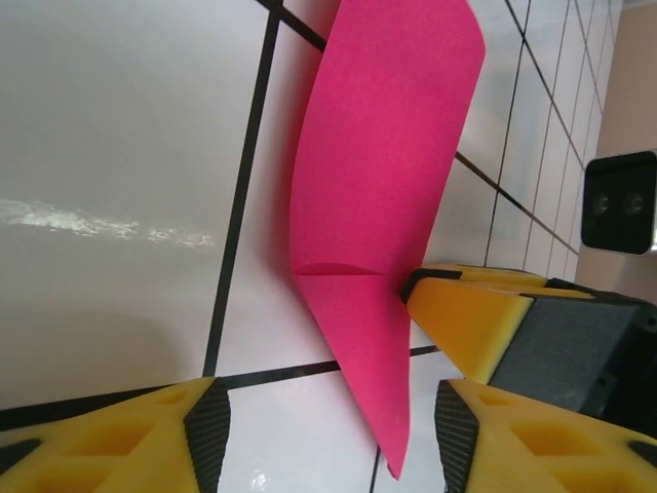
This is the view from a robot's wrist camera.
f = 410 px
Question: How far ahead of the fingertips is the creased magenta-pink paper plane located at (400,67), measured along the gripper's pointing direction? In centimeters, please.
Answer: 8.5 centimetres

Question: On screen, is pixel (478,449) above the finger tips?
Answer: No

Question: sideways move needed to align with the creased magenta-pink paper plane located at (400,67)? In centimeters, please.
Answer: Right: 2.4 centimetres

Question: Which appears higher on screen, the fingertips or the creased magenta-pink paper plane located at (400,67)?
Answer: The creased magenta-pink paper plane located at (400,67)

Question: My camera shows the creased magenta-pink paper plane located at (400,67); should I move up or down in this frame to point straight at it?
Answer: Up

